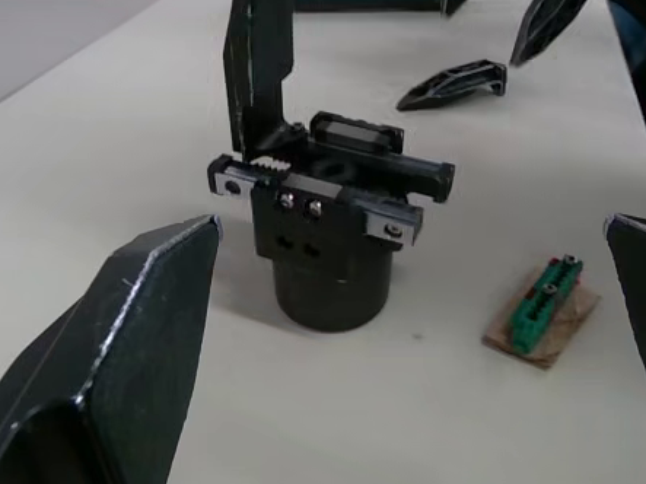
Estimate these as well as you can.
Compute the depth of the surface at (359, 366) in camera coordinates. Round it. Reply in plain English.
About 21 cm from the camera.
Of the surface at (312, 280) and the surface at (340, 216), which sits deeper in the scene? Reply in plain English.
The surface at (312, 280) lies farther out.
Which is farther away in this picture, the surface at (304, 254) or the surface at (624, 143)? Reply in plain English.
That's the surface at (624, 143).
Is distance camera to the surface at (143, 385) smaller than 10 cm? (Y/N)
Y
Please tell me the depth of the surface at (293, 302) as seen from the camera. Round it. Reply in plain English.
I'd estimate 22 cm.
